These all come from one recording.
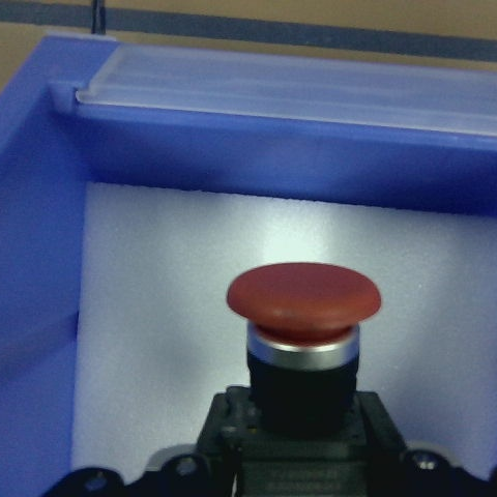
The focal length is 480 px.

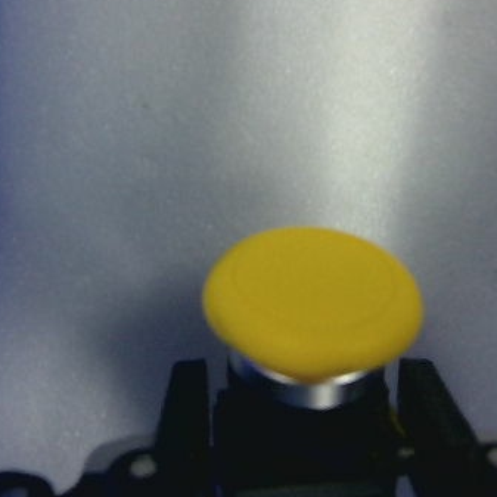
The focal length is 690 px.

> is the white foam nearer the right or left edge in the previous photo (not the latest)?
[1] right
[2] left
2
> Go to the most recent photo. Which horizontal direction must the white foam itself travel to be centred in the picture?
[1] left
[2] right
1
